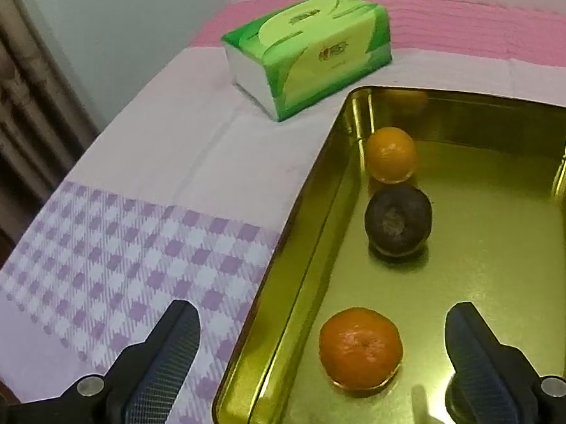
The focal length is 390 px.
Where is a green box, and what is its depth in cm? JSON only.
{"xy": [303, 52], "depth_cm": 30.7}
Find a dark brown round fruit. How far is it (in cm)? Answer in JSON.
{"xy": [399, 213], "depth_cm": 21.9}
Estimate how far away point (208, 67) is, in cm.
43.5
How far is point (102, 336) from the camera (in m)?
0.231
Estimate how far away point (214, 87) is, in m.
0.400
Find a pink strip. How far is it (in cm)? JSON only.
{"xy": [480, 29], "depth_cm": 39.1}
